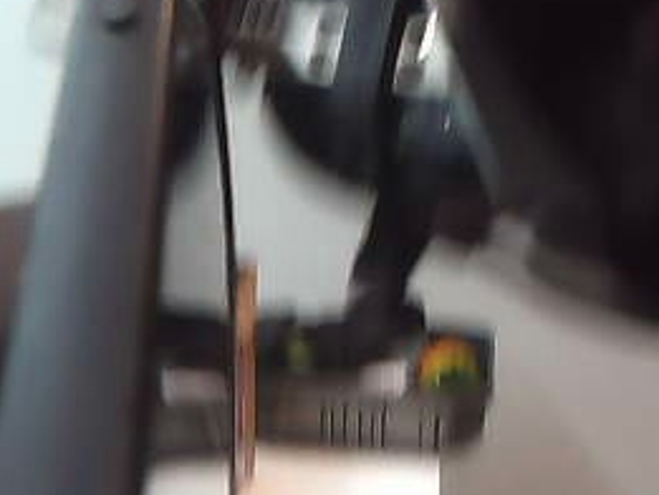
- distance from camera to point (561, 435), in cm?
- Its depth is about 225.7 cm.
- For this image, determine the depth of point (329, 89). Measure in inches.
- I'd say 10.8 in.
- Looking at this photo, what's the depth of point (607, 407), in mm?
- It's roughly 2235 mm from the lens.
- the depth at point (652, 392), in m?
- 2.216 m from the camera.
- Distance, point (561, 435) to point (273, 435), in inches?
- Around 34.1 in.
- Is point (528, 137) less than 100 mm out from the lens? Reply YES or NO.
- NO
